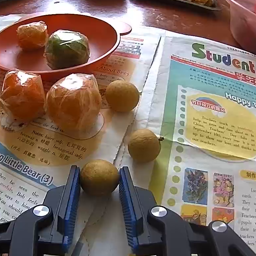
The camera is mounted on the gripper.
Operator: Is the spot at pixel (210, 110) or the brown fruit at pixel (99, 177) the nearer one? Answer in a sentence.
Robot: Pretty sure it's the brown fruit at pixel (99, 177).
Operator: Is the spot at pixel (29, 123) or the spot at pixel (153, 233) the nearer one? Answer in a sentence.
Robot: Pretty sure it's the spot at pixel (153, 233).
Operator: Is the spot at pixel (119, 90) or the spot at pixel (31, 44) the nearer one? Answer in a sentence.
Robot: Pretty sure it's the spot at pixel (119, 90).
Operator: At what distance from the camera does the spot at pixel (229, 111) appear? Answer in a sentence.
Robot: The camera is 7.2 inches from the spot at pixel (229, 111).
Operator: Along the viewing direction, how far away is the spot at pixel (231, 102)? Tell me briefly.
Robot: Maybe 7.5 inches.
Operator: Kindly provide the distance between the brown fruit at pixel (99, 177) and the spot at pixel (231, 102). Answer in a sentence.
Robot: That's roughly 6.2 inches.
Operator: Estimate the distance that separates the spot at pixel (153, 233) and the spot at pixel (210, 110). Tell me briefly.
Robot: Estimated: 5.5 inches.
